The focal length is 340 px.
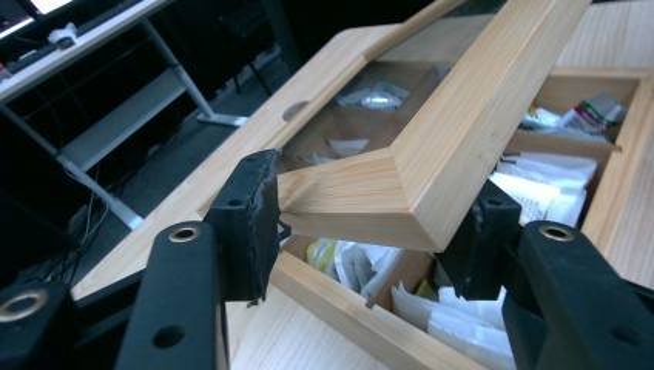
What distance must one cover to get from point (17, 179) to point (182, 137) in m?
0.827

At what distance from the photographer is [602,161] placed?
184 millimetres

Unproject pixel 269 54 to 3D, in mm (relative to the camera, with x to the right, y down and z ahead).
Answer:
(-441, -996, 2544)

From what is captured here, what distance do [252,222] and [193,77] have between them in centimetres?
236.6

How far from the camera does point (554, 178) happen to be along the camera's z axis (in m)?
0.201

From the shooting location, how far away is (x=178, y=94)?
1966 millimetres

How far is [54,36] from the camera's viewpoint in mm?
1328

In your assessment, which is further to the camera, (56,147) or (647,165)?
(56,147)

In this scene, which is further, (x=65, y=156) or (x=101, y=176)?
(x=101, y=176)

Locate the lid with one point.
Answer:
(463, 131)

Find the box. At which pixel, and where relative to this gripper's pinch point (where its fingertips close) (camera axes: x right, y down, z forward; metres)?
(347,307), offset (0.001, 0.060, 0.057)

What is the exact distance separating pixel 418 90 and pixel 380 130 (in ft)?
0.169

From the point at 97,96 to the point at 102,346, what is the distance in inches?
82.42

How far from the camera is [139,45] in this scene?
5.827ft

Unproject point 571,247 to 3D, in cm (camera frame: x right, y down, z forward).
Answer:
(4.8, 1.2, 6.5)

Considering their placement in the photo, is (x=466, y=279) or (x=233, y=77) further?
(x=233, y=77)

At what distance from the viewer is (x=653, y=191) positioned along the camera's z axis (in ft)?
0.756

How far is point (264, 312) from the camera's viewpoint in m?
0.272

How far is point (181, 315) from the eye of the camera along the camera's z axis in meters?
0.052
